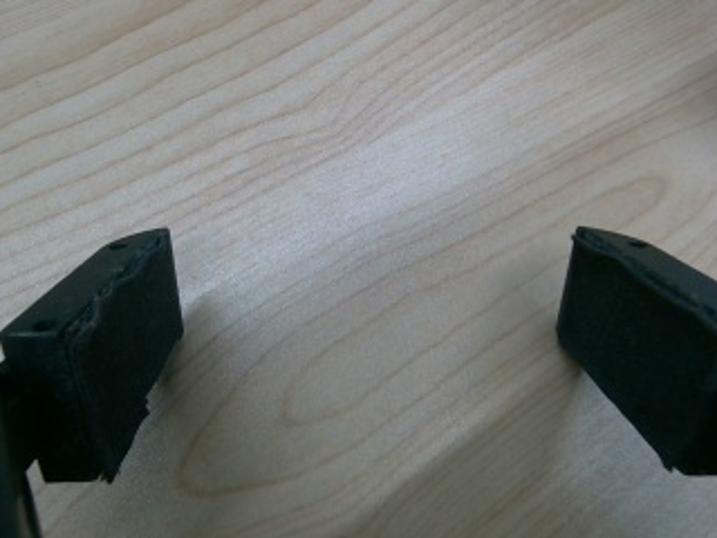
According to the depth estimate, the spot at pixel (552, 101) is 13 cm from the camera.
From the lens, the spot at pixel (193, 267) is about 10 cm away.
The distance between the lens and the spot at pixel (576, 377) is 10 cm.
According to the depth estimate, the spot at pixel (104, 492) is 9 cm from the camera.
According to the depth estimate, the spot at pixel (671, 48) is 14 cm from the camera.
